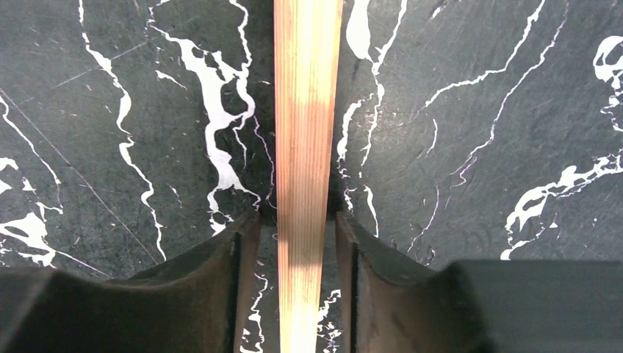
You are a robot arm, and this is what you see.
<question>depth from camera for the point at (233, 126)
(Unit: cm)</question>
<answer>It's about 12.8 centimetres away.</answer>
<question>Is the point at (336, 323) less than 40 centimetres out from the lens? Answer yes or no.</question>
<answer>Yes</answer>
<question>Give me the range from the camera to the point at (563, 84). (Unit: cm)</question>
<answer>The point at (563, 84) sits about 12.8 centimetres away.</answer>
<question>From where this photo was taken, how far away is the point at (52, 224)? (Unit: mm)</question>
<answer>Its depth is about 147 millimetres.</answer>
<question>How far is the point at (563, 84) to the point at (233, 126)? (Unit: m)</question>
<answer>Roughly 0.135 metres.</answer>
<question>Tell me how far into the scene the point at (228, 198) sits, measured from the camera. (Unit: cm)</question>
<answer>14.6 centimetres or so.</answer>
